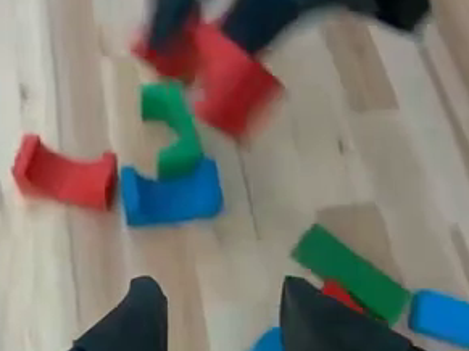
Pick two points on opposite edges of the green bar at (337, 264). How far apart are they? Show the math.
Actual size: about 7.4 cm
Opposite edges: (302, 238), (401, 312)
Size in pixels = sqrt((401 - 302)^2 + (312 - 238)^2) = 124 px
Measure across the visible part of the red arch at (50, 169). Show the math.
Actual size: about 6.3 cm
Opposite edges: (15, 161), (114, 184)
Size in pixels = sqrt((114 - 15)^2 + (184 - 161)^2) = 102 px
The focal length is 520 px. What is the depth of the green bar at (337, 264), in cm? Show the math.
Depth = focal length * actual size / size in pixels = 520 * 7.4 / 124 = 31.0 cm
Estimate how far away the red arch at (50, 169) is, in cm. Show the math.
Depth = focal length * actual size / size in pixels = 520 * 6.3 / 102 = 32.1 cm
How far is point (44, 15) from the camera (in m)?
0.411
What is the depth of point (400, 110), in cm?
39.5
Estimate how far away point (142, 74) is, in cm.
39.4
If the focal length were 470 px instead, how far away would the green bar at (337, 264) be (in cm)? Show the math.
Depth = focal length * actual size / size in pixels = 470 * 7.4 / 124 = 28.0 cm
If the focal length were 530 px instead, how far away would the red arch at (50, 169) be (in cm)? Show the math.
Depth = focal length * actual size / size in pixels = 530 * 6.3 / 102 = 32.7 cm
